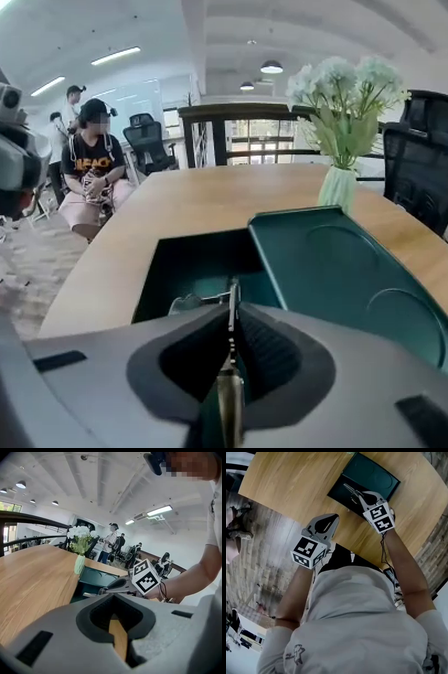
Question: Estimate the distance from the camera to the point at <277, 235>.
Answer: Around 17.9 cm.

Question: How much distance separates the camera from the pale green vase seen at <338, 185>?
Answer: Estimated at 20.8 cm.

Question: Looking at this photo, what's the depth of the point at <203, 75>?
Answer: I'd say 342.1 cm.

Question: how far between the pale green vase seen at <338, 185> and the point at <342, 165>
Answer: It's about 3.3 cm.

